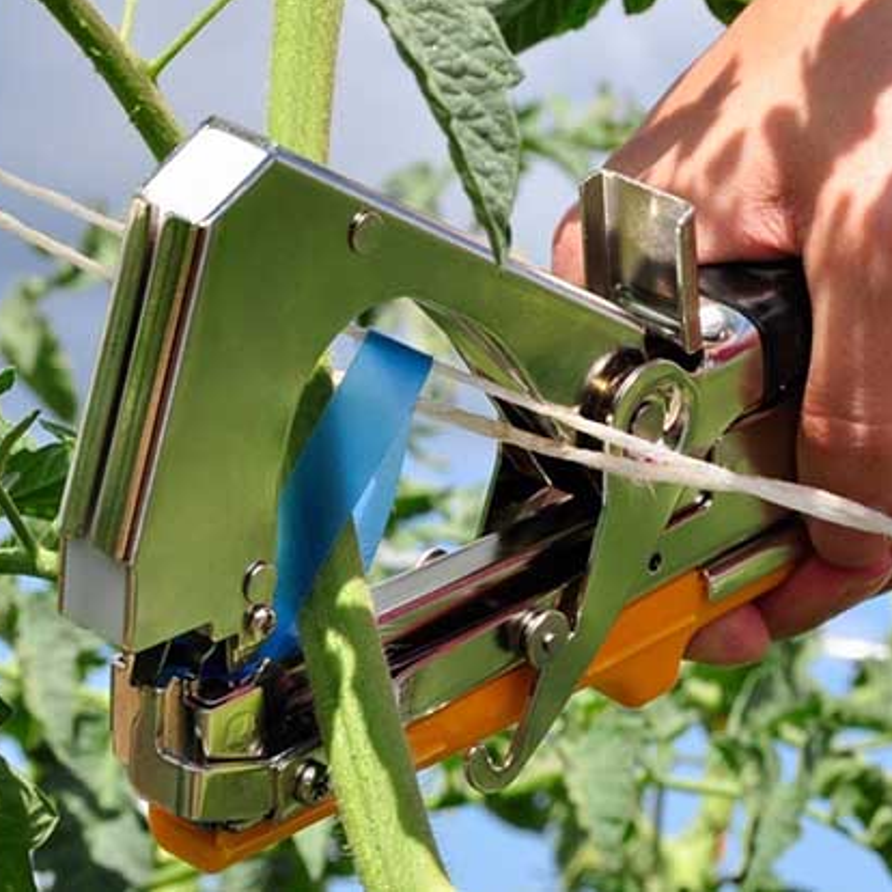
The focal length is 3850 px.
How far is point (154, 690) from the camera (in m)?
0.805
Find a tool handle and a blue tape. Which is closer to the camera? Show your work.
Tool handle: pixel (791, 294), depth ≈ 92.3 cm
Blue tape: pixel (343, 475), depth ≈ 80.4 cm
Compare the depths: 80.4 < 92.3
Answer: blue tape
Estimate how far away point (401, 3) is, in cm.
69.7
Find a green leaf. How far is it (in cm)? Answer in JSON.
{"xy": [429, 3], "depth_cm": 70.1}
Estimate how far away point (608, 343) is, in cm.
86.7
